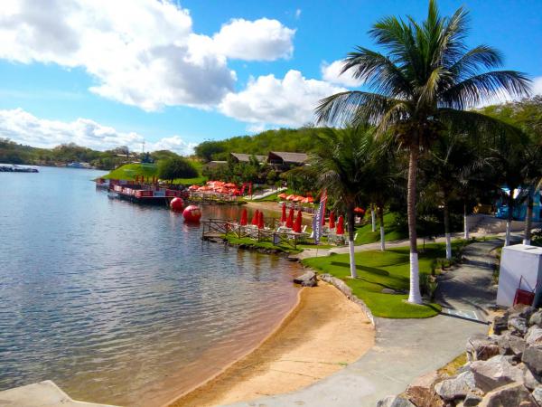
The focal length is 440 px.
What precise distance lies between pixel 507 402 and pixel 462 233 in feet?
90.2

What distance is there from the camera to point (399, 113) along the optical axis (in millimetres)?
15352

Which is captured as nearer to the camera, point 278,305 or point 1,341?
point 1,341

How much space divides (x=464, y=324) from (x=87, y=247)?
25317 mm

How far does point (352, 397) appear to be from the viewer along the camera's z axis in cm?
866

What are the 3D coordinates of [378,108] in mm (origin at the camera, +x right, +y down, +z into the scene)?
(3893, -3405, 15914)

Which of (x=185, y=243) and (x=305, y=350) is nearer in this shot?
(x=305, y=350)

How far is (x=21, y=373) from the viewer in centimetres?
1186

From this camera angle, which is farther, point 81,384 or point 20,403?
point 81,384

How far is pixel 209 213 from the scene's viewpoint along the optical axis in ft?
202

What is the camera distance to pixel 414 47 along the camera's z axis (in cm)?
1512

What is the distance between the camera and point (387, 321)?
14.2m

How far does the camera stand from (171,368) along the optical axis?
12383 millimetres

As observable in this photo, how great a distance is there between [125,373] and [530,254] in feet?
41.2

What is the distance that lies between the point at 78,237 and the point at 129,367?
25.0 m

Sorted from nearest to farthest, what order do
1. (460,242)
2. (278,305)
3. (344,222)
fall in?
(278,305), (460,242), (344,222)

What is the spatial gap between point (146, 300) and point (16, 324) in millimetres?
4940

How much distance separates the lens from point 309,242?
112 feet

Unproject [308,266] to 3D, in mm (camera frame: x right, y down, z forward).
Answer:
(2270, 3802, 26719)

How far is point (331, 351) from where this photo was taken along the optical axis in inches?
503

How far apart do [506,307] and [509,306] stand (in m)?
0.19

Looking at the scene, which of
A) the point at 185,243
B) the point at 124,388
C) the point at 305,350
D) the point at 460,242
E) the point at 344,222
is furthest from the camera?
the point at 344,222

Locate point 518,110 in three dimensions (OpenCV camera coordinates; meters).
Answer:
(25.10, -9.37, 44.66)
